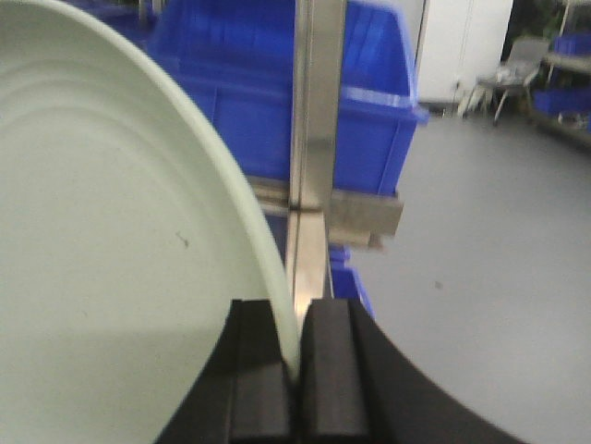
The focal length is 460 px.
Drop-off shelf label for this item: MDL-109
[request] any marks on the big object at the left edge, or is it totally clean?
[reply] a few small dark specks
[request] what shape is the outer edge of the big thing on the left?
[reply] smoothly curved, like an arc
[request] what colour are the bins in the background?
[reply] blue
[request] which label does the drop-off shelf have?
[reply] The drop-off shelf is labelled MDL-109.
[request] How much distance separates the camera from the spot at pixel (417, 413)?
[reply] 0.068m
